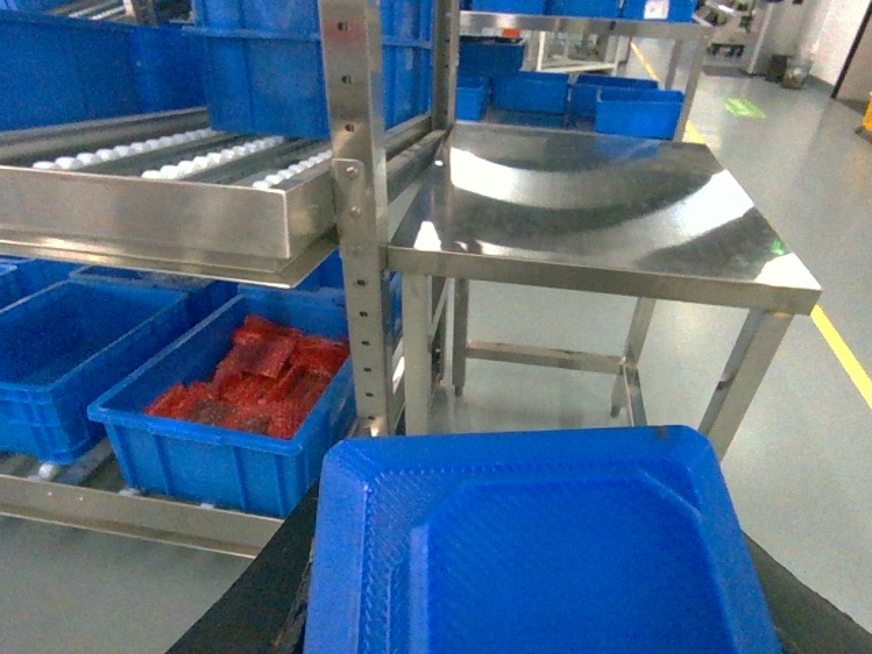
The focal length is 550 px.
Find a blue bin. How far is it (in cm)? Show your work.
Pixel: (594, 538)
Edge pixels: (315, 540), (743, 540)
Size in pixels = 743 - 315 = 428 px
Real size ≈ 5.0 cm
Distance = focal length · real size / size in pixels = 550 · 5.0 / 428 = 6.4 cm
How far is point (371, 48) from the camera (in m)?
0.56
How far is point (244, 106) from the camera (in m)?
0.98
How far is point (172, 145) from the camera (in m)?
0.91
